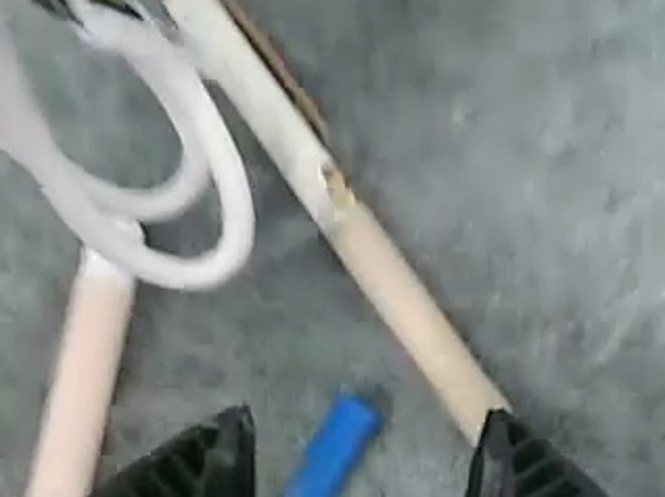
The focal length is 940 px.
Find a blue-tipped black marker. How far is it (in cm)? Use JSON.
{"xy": [331, 452], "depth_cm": 19.8}
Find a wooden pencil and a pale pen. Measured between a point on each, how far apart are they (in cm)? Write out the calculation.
Wooden pencil: pixel (339, 205), depth ~ 20.2 cm
Pale pen: pixel (76, 383), depth ~ 20.1 cm
Difference in the image plane ~ 6.8 cm
Depth difference = 20.2 - 20.1 = 0.1 cm
Straight-line distance = sqrt(difference in the image plane**2 + depth difference**2) = sqrt(6.8**2 + 0.1**2) = 6.8 cm
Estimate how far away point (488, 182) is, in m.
0.210
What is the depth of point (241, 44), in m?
0.212
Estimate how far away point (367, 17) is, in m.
0.220
